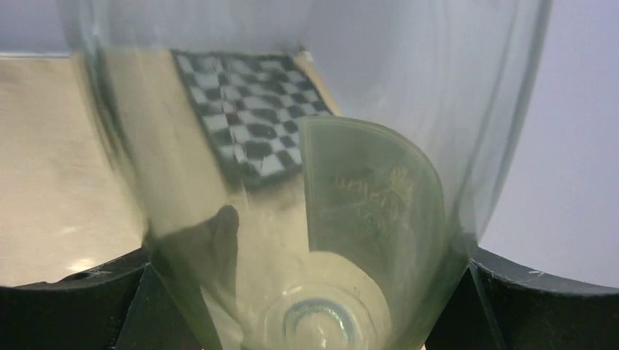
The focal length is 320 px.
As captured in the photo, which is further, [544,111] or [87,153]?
[544,111]

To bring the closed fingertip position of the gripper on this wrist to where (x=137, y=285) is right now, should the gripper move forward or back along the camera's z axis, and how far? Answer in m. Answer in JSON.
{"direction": "back", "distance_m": 0.074}

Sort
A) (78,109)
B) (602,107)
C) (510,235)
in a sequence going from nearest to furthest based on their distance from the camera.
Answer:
(78,109), (602,107), (510,235)

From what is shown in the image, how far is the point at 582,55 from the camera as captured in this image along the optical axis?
0.475 metres

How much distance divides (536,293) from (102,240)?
40.5 cm

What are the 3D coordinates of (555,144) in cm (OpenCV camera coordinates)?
(40.1, -5.9, 52.4)

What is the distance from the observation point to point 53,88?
17.21 inches

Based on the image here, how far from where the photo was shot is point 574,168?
1.692 feet

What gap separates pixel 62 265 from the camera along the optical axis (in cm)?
31.7

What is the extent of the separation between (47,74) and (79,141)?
0.133 metres

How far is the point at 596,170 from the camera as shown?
499mm

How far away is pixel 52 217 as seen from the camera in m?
0.340

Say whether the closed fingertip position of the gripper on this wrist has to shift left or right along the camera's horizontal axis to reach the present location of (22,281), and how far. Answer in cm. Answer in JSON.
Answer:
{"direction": "left", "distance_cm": 27.4}

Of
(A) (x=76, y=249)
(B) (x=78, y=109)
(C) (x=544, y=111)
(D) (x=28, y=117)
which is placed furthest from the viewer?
(C) (x=544, y=111)

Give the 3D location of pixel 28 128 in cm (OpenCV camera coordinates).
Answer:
(-35.4, -6.3, 38.7)

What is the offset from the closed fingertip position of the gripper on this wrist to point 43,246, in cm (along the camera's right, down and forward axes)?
(-27.6, 4.3, 17.1)

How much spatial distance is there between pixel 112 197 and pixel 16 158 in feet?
0.358

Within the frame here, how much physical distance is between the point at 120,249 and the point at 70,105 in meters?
0.233

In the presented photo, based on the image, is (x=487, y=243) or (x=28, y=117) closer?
(x=28, y=117)

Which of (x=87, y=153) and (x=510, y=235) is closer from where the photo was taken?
(x=87, y=153)

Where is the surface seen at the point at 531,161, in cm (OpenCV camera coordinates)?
(37.4, -3.1, 54.4)

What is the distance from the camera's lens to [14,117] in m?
0.388

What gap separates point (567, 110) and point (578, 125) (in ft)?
0.097

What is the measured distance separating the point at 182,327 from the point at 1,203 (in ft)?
1.195

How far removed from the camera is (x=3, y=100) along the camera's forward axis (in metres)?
0.394

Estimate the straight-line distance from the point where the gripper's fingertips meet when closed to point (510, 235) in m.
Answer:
0.577

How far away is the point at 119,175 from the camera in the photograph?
0.400 m
